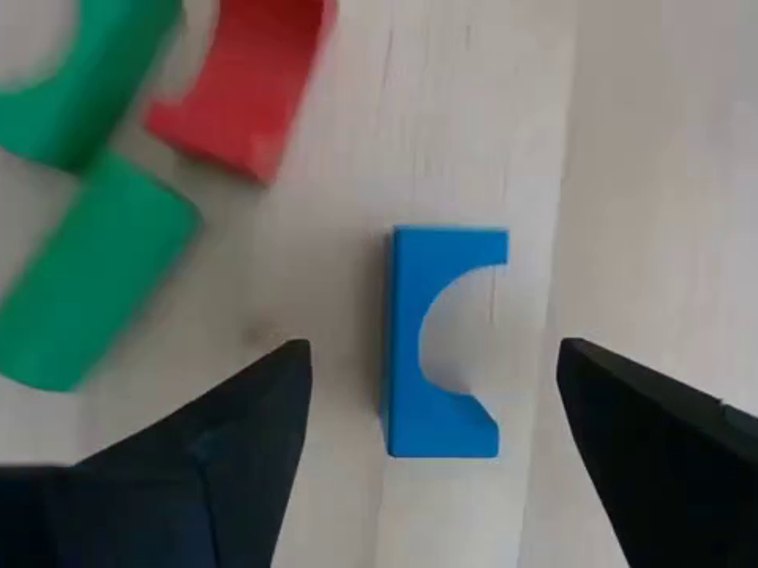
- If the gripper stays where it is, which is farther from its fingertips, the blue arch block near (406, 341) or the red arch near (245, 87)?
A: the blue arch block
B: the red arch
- B
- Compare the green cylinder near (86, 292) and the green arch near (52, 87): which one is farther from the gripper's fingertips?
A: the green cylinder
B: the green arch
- B
